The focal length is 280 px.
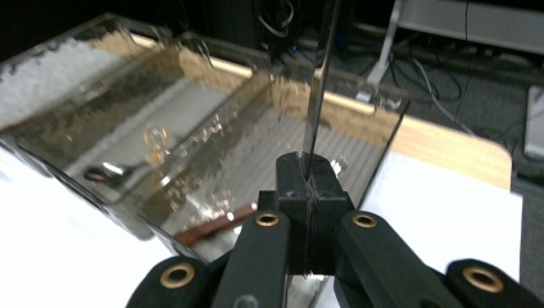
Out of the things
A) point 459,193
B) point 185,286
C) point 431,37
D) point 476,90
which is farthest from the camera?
point 431,37

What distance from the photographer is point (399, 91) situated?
1.020 feet

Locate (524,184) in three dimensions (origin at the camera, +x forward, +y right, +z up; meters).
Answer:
(1.120, 1.020, -0.121)

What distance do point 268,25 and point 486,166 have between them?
145.1 centimetres

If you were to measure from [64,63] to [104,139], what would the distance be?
179 mm

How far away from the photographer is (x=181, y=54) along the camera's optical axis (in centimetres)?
44.1

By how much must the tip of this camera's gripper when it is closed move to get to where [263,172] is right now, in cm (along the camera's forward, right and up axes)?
(22.6, -1.9, -1.6)

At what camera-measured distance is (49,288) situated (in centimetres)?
26.4

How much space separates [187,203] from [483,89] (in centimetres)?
176.1

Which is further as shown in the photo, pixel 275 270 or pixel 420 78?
pixel 420 78

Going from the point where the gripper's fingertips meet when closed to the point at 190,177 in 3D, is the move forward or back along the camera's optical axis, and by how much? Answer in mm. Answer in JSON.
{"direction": "forward", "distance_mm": 157}

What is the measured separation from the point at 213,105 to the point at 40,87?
0.275 metres

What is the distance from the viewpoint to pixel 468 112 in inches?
54.46

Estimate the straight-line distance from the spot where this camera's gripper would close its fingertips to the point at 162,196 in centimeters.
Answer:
17.0

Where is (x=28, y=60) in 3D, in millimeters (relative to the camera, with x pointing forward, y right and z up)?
(407, -357, 137)

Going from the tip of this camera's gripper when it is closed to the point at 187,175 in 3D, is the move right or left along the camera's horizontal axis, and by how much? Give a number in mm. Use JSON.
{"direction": "left", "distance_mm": 88}

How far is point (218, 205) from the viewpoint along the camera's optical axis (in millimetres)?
311

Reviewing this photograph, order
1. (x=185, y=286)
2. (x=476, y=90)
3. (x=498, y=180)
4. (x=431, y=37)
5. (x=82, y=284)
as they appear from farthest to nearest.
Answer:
(x=431, y=37) > (x=476, y=90) > (x=498, y=180) > (x=82, y=284) > (x=185, y=286)

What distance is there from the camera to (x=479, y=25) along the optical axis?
4.325 ft

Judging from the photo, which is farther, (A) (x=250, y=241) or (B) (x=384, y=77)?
(B) (x=384, y=77)

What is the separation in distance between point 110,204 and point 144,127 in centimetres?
19.4

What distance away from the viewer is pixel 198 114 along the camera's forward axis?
1.355 ft

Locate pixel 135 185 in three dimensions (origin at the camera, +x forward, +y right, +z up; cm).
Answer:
(24.3, -11.9, -2.7)

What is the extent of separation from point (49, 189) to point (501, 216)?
0.514 m

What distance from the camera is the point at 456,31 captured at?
4.501 feet

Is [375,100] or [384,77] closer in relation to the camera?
[375,100]

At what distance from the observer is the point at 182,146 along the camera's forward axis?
278 mm
